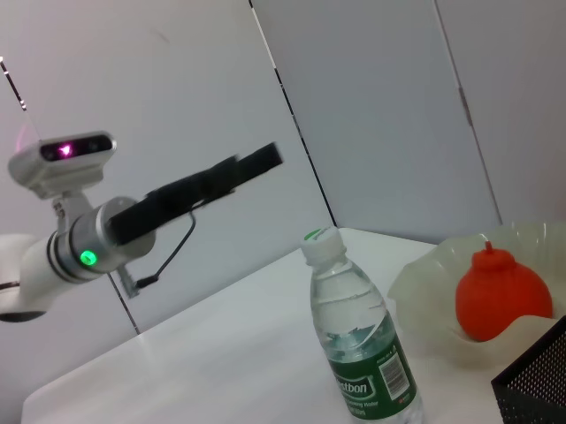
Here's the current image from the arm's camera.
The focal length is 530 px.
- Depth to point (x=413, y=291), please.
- Relative to the camera, point (x=413, y=291) sits at a depth of 56.8 centimetres.
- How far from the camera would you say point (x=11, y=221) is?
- Judging by eye, point (x=11, y=221) is 80.5 centimetres from the camera.
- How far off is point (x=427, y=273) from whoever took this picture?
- The z-distance from the camera to point (x=427, y=273) is 59.0 centimetres.
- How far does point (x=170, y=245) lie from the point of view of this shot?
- Along the camera's viewing axis, point (x=170, y=245) is 90.9 centimetres out.
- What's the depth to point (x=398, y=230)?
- Relative to the camera, point (x=398, y=230) sits at a depth of 86.0 centimetres.
